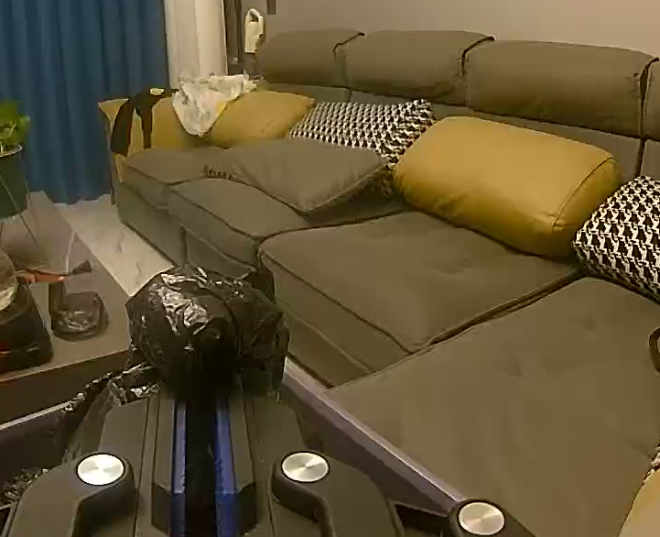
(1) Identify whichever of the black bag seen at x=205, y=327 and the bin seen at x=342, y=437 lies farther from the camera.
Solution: The bin
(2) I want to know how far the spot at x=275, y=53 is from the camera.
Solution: 2.7 metres
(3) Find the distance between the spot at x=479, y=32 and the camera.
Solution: 1.9 metres
